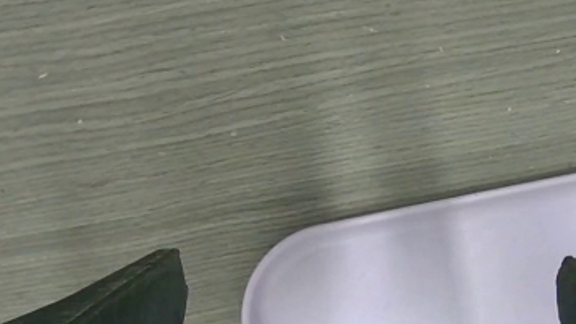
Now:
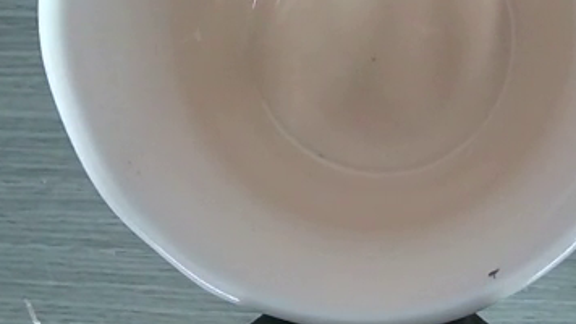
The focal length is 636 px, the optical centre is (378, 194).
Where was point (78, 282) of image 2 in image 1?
out of view
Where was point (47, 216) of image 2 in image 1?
out of view
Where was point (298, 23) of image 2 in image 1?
out of view
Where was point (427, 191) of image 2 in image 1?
out of view
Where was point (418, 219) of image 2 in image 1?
out of view
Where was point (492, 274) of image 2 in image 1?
out of view
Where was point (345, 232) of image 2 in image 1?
out of view
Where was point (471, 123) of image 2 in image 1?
out of view
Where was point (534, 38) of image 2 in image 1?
out of view
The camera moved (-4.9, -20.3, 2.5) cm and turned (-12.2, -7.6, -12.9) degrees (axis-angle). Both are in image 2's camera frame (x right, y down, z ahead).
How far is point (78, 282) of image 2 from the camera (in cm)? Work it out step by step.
Same point in image 1: out of view, so can't triangulate
Depth by eye ≈ 20.0 cm
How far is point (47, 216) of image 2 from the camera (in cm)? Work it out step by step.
Same point in image 1: out of view, so can't triangulate
Depth by eye ≈ 19.6 cm
